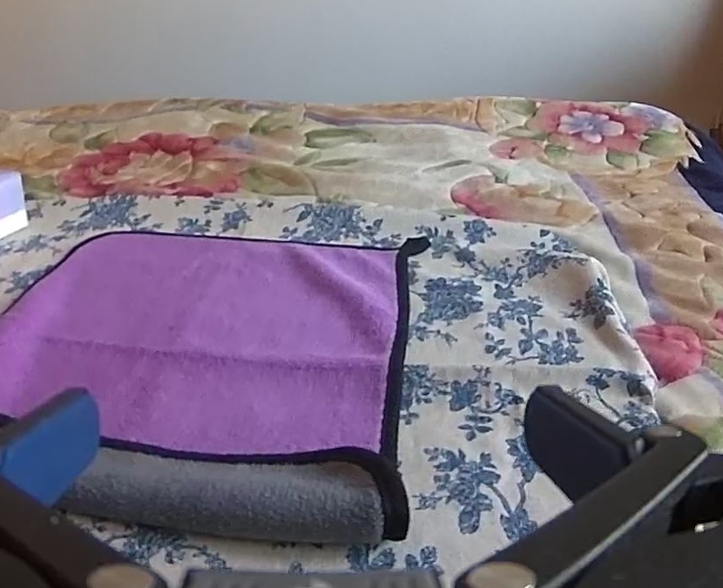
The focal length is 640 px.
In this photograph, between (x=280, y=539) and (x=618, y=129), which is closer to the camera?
(x=280, y=539)

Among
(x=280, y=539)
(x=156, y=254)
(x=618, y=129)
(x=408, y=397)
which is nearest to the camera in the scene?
(x=280, y=539)

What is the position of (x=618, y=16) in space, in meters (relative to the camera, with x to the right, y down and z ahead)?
(0.640, -0.662, 1.385)

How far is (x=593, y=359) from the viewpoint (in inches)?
14.34

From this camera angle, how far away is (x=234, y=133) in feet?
2.690

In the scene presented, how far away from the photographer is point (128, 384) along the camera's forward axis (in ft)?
1.053

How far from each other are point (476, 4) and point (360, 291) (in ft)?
4.060

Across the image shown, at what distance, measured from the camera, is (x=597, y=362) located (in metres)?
0.362

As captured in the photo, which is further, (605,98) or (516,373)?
(605,98)

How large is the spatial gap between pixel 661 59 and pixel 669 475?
5.379 ft

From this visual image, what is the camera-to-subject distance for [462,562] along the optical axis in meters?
0.234

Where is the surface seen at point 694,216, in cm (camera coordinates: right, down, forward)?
(34.8, -7.4, 60.6)

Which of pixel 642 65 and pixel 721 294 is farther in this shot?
pixel 642 65

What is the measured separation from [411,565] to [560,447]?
142 mm

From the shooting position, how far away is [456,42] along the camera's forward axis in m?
1.460

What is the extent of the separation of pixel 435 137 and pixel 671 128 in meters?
0.346

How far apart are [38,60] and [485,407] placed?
1.702 meters

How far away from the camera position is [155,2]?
1.457m

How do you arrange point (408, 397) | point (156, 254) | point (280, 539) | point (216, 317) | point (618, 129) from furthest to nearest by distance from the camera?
point (618, 129)
point (156, 254)
point (216, 317)
point (408, 397)
point (280, 539)

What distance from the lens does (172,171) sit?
0.709m

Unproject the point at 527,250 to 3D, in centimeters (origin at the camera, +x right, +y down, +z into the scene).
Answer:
(13.3, -3.3, 50.5)

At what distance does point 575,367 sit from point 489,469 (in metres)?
0.107

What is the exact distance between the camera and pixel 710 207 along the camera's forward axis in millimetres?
632
